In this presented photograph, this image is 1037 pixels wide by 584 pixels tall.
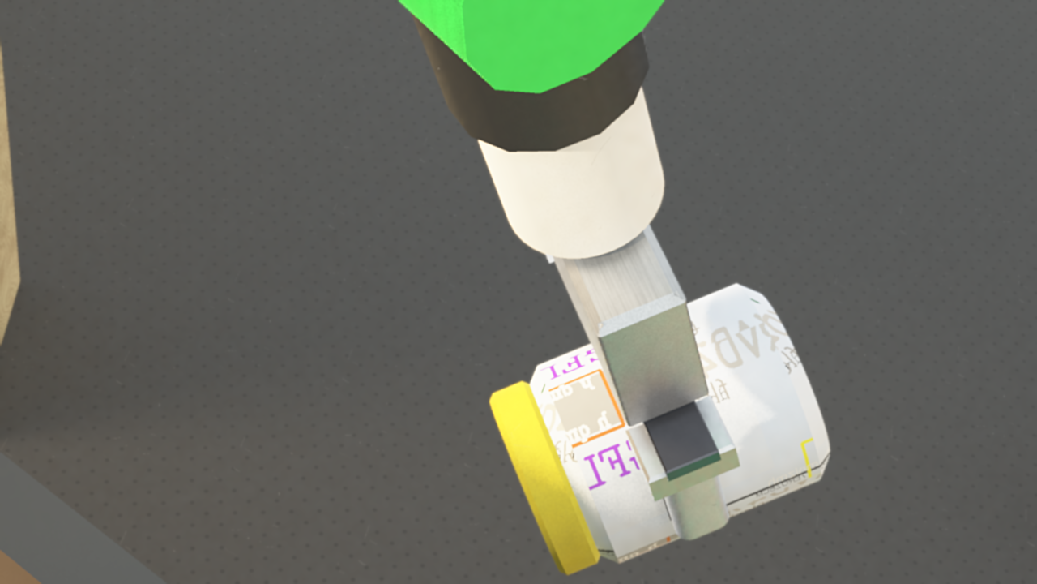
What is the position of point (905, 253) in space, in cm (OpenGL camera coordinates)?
(49.6, 4.9, -224.6)

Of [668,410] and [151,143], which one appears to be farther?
[151,143]

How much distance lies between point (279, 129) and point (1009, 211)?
97.0 cm

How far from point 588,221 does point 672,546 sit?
1.431 m

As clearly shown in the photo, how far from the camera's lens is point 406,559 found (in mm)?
1803

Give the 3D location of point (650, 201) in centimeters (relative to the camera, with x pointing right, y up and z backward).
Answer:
(3.6, 2.5, -48.1)

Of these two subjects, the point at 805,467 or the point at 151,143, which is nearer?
the point at 805,467

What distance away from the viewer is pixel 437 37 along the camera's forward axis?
41.5 centimetres

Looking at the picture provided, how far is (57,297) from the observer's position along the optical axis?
198.4cm

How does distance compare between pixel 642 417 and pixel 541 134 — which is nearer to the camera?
pixel 541 134

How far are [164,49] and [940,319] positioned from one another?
3.483 feet

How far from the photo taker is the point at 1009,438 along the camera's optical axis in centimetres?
204.5

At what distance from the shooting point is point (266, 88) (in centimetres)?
229.1

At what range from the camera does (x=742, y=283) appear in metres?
2.163

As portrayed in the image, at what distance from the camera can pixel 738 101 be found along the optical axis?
2417 millimetres

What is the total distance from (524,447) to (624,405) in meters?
0.081

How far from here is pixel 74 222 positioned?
207.0 cm
